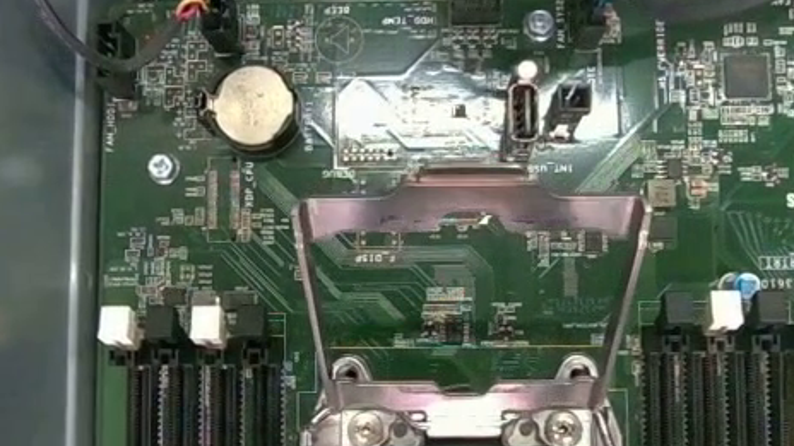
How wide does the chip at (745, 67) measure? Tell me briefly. Measured across, the chip at (745, 67) comes to 12 millimeters.
